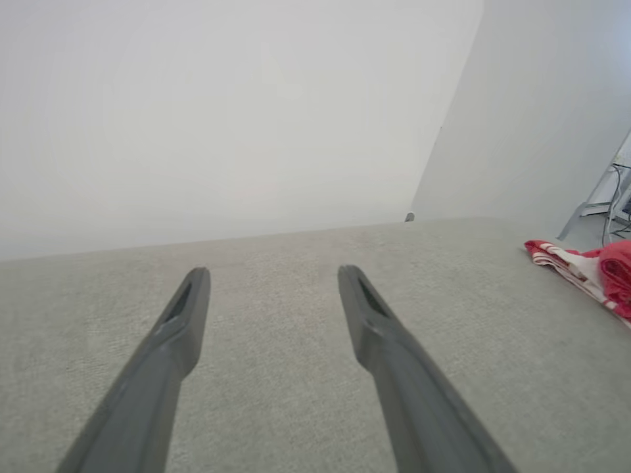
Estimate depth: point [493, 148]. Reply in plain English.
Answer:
Maybe 86.6 centimeters.
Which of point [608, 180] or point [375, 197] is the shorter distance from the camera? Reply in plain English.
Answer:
Point [375, 197], I think.
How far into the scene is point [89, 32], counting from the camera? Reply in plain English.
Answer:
It's about 32.1 centimeters away.
